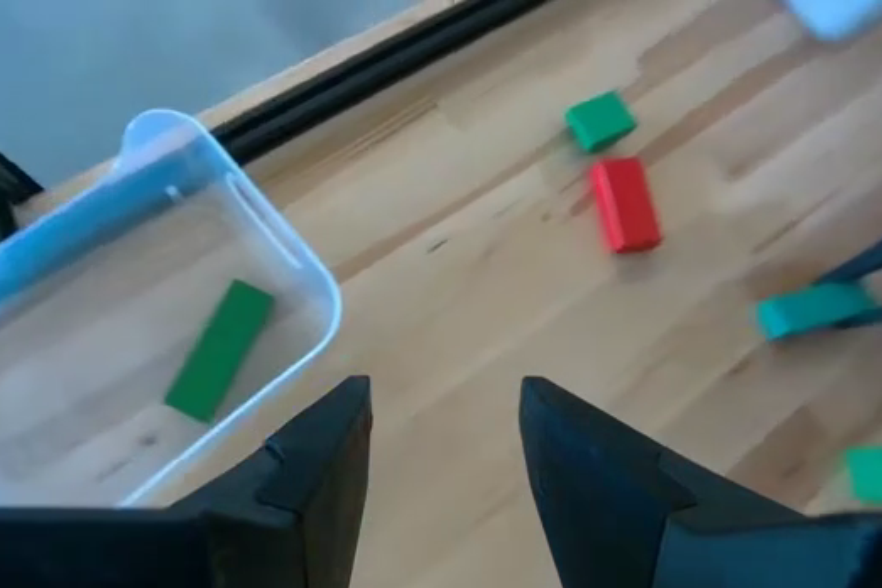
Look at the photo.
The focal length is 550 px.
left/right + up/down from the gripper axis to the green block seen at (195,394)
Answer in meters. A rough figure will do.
Left 0.12 meters, then down 0.09 meters.

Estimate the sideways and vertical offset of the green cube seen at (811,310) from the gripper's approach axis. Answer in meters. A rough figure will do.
Right 0.24 meters, then down 0.06 meters.

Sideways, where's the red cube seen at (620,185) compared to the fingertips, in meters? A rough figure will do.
Right 0.13 meters.

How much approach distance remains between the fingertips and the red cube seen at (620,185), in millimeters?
260 millimeters.

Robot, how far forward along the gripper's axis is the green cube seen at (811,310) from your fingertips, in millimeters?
223 millimeters.

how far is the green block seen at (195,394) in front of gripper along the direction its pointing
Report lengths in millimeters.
161 millimeters.

